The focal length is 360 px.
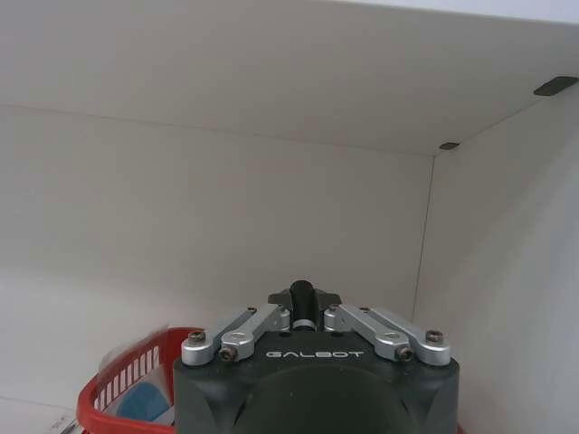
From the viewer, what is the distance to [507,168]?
0.227 meters

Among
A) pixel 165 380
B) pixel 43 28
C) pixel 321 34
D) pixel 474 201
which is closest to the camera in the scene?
pixel 321 34

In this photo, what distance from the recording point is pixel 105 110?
14.14 inches

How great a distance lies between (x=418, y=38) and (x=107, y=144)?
0.348 m

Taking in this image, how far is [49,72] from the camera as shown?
268mm

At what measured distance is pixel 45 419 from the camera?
36.8cm

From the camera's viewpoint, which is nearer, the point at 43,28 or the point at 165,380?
the point at 43,28

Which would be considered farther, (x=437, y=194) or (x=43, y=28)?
(x=437, y=194)

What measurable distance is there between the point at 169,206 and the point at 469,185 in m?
0.294

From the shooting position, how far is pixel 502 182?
9.09 inches

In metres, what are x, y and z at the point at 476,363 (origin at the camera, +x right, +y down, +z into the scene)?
(0.126, 0.095, 0.232)

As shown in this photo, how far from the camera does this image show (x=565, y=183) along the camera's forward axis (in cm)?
17.2

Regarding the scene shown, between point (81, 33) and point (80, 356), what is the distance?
34.3cm

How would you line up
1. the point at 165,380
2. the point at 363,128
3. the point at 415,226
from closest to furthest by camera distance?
the point at 363,128, the point at 165,380, the point at 415,226

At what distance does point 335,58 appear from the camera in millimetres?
186

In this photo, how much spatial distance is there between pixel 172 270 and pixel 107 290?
7.8 cm

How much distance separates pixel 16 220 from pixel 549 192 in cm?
49.3

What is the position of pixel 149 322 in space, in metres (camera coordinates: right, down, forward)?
(-0.149, 0.113, 0.388)

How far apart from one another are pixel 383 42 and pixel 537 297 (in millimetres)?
151

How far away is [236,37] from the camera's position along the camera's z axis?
0.178m

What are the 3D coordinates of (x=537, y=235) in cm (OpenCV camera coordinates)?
(13.6, 0.8, 18.8)

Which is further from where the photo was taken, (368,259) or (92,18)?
(368,259)

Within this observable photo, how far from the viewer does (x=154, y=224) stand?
1.274ft
